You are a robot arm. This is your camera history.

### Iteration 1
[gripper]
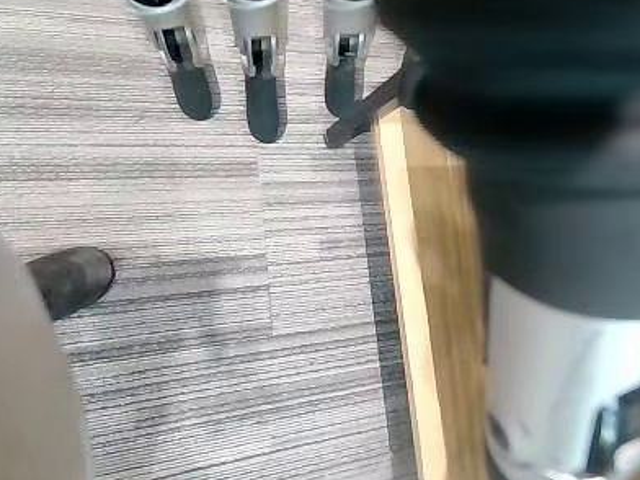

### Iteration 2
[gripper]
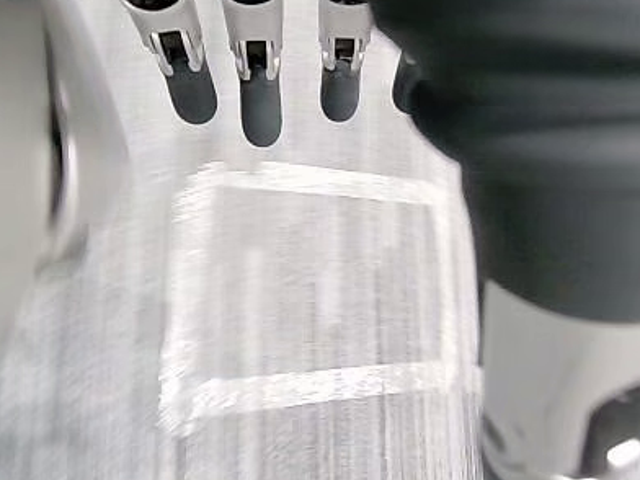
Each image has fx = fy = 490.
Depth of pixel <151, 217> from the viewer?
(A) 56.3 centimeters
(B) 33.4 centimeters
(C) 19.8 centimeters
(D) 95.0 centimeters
A
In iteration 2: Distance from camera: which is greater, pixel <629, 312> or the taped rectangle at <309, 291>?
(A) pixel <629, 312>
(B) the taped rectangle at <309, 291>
B
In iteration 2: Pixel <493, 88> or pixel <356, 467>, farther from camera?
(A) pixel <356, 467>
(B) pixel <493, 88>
A
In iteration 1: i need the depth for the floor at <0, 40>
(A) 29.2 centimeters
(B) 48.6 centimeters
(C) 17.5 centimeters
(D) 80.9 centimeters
B
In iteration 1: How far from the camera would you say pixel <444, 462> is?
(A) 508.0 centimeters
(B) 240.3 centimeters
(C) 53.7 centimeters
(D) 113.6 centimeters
C
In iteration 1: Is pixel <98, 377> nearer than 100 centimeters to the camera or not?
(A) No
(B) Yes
B
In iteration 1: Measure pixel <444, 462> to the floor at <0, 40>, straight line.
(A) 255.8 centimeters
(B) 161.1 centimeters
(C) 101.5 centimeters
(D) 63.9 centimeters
D
